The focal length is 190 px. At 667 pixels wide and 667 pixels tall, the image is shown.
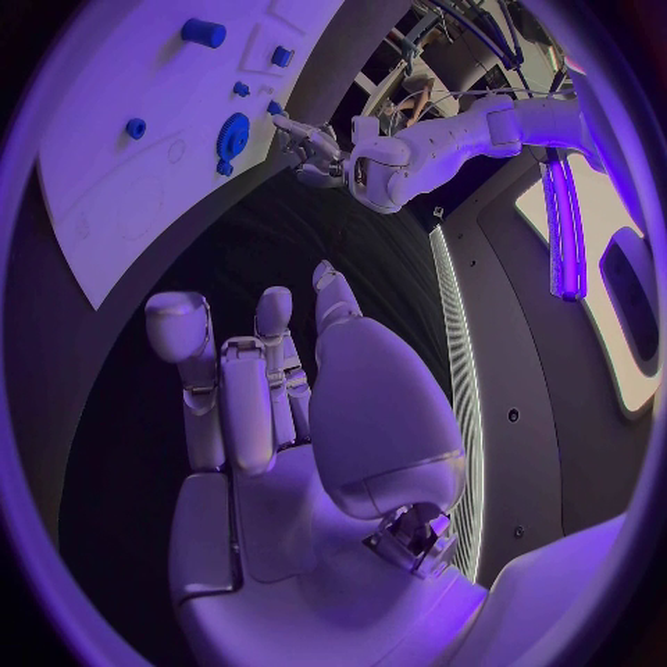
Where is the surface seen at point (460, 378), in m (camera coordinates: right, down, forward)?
(1.148, 0.314, 1.380)

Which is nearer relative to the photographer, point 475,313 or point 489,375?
point 489,375

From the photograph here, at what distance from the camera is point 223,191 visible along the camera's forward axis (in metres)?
0.29

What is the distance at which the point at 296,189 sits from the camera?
1.13 meters

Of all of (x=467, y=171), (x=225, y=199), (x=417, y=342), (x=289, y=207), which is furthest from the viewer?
(x=467, y=171)

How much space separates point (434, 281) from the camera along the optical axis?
1.95 meters

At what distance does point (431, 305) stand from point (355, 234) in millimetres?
974

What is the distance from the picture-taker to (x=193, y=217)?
0.25 m

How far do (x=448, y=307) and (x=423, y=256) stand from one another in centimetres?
57.7

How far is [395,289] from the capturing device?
1384 mm

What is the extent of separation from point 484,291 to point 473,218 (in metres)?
1.03

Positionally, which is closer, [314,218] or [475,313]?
[314,218]

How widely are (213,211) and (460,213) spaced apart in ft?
9.92

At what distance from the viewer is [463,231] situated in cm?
195.1

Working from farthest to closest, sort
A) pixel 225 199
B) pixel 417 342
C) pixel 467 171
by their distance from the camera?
pixel 467 171 > pixel 417 342 > pixel 225 199

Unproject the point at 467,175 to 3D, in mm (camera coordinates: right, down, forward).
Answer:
(1977, -1805, 1871)

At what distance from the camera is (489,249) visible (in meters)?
1.51

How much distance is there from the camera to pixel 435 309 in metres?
1.73

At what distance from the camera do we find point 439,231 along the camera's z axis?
7.826 ft

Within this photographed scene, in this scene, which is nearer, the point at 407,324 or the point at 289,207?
the point at 289,207

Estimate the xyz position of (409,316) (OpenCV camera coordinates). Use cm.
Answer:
(62.5, -11.0, 137.9)

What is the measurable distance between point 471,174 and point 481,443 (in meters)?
2.75

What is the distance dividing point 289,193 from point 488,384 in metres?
1.85
